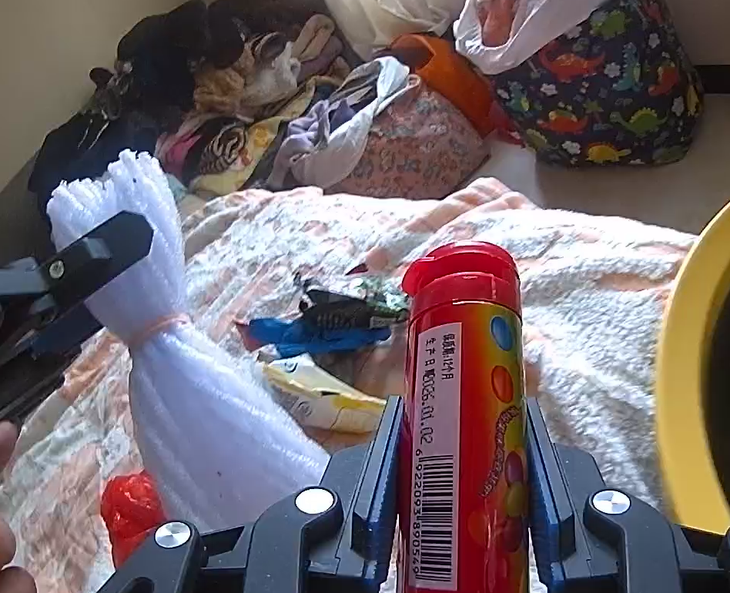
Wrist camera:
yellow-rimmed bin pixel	(688,374)
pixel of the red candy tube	(465,406)
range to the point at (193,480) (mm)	137
